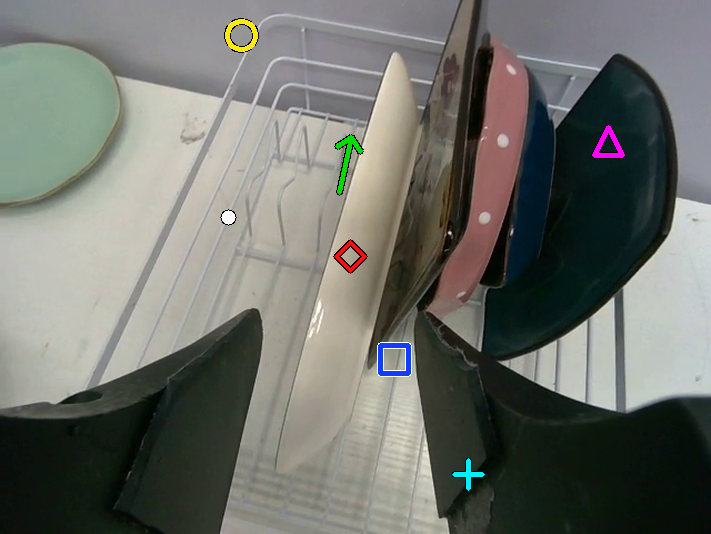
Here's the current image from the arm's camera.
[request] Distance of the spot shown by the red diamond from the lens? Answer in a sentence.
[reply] The distance between the lens and the spot shown by the red diamond is 0.224 m.
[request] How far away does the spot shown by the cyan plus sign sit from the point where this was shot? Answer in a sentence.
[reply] Judging by eye, the spot shown by the cyan plus sign is 0.083 m from the camera.
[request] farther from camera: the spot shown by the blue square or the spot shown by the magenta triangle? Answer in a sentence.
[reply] Between the spot shown by the blue square and the spot shown by the magenta triangle, the object deeper in the scene is the spot shown by the blue square.
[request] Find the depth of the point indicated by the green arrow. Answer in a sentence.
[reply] Relative to the camera, the point indicated by the green arrow sits at a depth of 0.443 m.
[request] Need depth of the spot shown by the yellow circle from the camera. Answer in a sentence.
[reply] The picture puts the spot shown by the yellow circle at a depth of 0.400 m.
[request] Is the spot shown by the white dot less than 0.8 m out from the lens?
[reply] yes
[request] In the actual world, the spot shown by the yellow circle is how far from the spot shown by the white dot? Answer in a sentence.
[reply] The direct distance between the spot shown by the yellow circle and the spot shown by the white dot works out to 0.169 m.
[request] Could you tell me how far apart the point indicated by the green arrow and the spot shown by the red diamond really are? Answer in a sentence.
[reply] The direct distance between the point indicated by the green arrow and the spot shown by the red diamond works out to 0.254 m.
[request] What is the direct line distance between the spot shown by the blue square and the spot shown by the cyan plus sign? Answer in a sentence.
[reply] The straight-line distance between the spot shown by the blue square and the spot shown by the cyan plus sign is 0.285 m.
